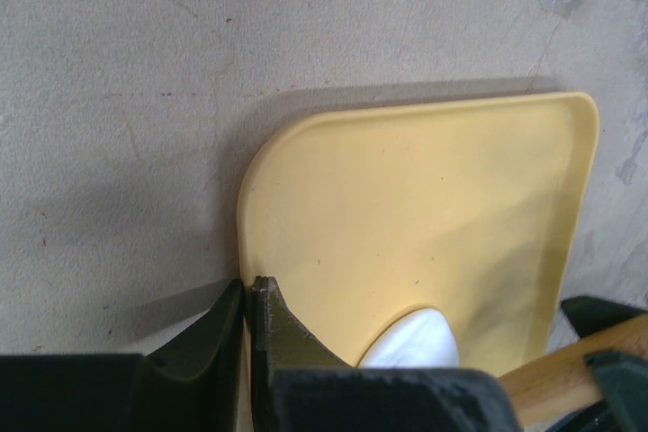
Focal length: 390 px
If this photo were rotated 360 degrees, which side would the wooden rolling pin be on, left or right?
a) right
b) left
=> a)
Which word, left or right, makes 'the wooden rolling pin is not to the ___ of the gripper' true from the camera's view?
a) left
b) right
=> a)
